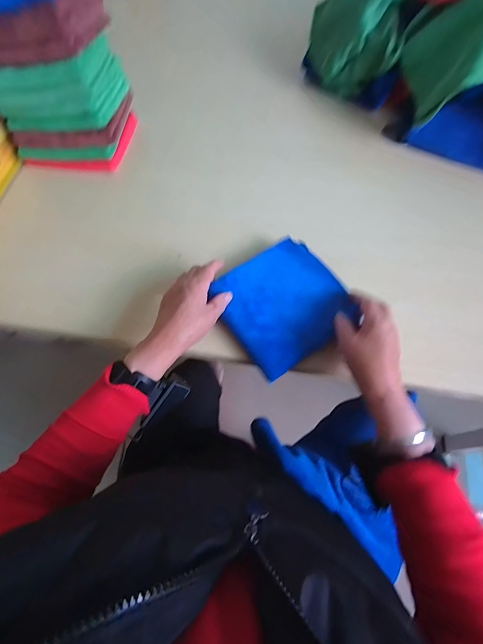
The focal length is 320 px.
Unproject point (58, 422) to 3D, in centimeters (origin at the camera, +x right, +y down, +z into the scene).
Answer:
(-19.8, 10.8, 34.6)

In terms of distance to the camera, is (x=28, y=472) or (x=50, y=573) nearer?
(x=50, y=573)

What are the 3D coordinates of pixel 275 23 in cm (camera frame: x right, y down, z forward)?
(12.5, -109.9, 117.9)

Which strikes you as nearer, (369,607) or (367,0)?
(369,607)

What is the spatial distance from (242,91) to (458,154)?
1.026m

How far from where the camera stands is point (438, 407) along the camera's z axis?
1.135 metres

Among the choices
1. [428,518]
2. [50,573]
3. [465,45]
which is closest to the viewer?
[50,573]

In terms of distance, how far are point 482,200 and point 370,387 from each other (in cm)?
52.6

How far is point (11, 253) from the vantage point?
0.565m

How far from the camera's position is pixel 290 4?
3.751 ft

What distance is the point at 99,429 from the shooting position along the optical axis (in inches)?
14.35

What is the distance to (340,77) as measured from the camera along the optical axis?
66.4cm

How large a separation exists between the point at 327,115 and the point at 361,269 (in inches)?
14.20

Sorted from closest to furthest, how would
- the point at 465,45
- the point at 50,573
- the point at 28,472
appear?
the point at 50,573 < the point at 28,472 < the point at 465,45

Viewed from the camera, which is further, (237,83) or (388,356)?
(237,83)

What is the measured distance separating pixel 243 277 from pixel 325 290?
11.8 centimetres

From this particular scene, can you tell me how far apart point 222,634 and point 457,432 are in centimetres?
119.4

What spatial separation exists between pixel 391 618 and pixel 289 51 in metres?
1.594

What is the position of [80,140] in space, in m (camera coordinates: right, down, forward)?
(-0.289, -0.325, 0.574)

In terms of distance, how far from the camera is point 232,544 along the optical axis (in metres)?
0.196

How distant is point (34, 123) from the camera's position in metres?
0.568

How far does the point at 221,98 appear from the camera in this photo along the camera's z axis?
1.325 metres

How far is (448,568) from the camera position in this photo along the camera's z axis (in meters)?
0.262
